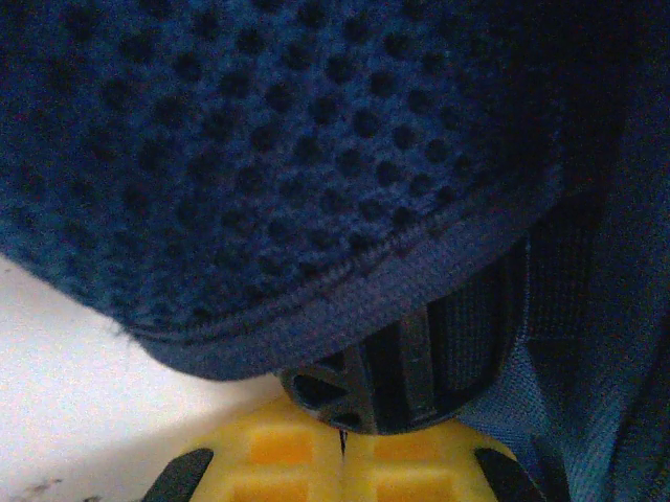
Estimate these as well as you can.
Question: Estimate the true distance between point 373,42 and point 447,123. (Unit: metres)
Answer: 0.013 metres

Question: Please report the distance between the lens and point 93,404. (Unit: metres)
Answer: 0.063 metres

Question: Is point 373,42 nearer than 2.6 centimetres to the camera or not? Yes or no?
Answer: no

